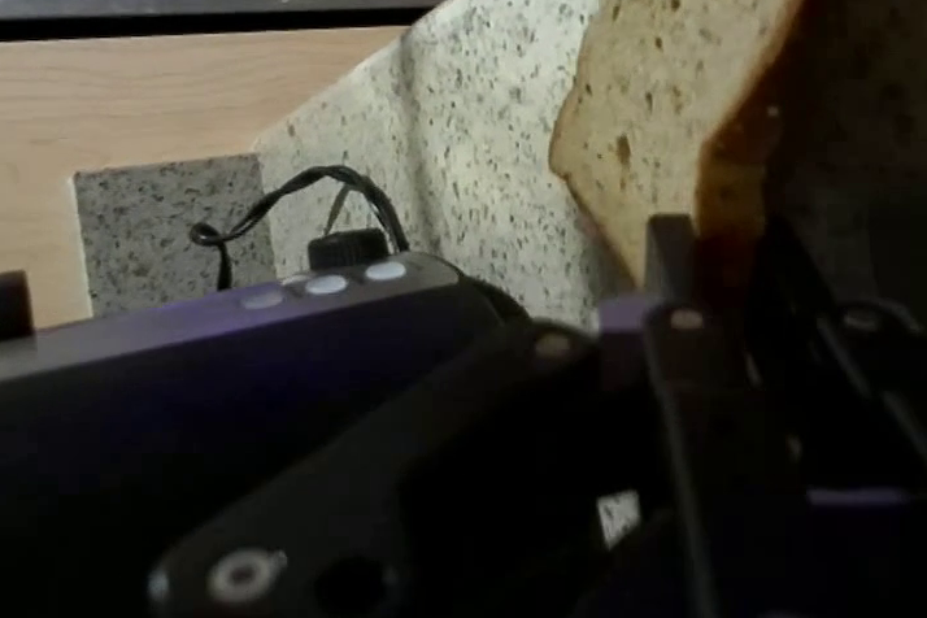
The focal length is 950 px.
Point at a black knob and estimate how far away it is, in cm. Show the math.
Position in the image: (348, 248)
Endpoints: (308, 254), (385, 243)
Size in pixels = √((385 − 308)² + (254 − 243)²) = 78 px
True size ≈ 2.6 cm
Distance from the camera = focal length × true size ÷ size in pixels = 950 × 2.6 ÷ 78 = 31.7 cm
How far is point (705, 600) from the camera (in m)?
0.073
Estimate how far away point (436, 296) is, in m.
0.289
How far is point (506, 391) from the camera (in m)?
0.110
